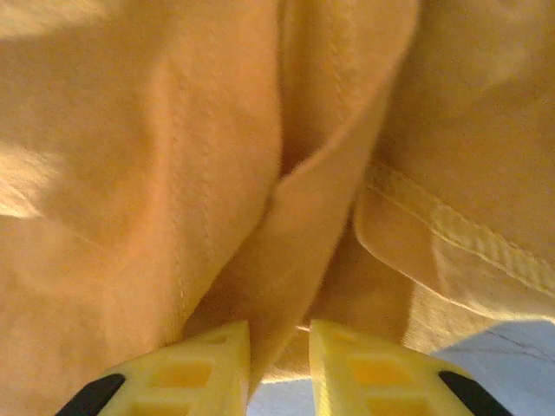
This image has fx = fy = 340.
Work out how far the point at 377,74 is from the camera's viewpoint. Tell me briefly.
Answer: Estimated at 7.3 centimetres.
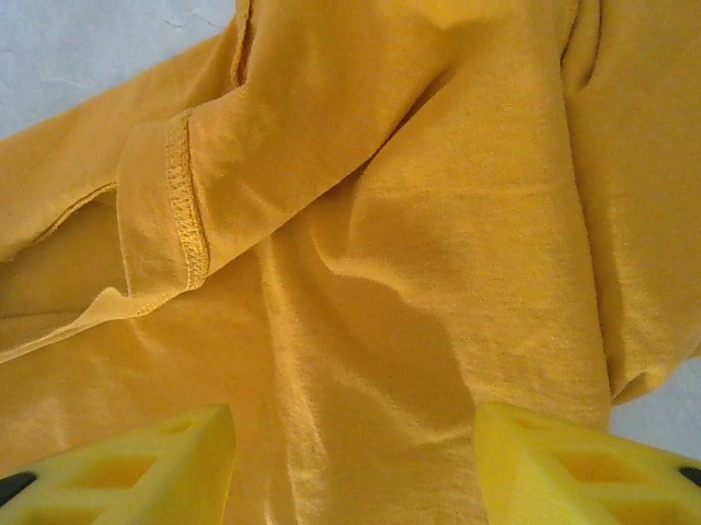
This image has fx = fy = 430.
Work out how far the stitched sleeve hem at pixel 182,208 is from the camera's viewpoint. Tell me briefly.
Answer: Estimated at 13.3 centimetres.
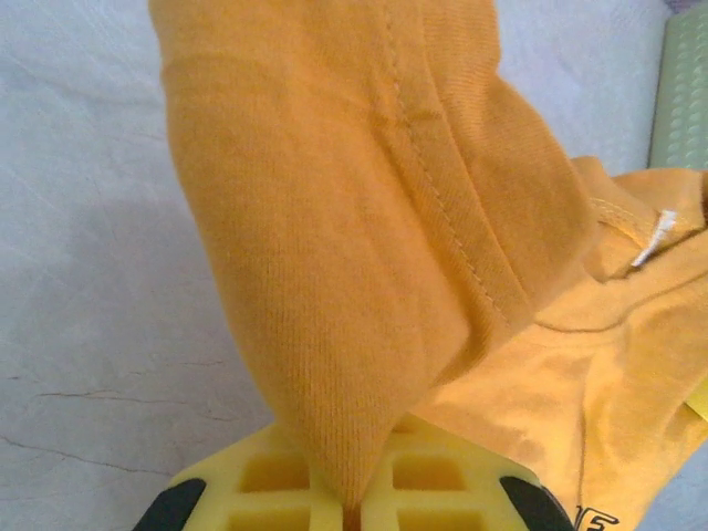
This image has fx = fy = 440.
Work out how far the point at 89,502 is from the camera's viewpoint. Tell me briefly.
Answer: Estimated at 14.8 centimetres.
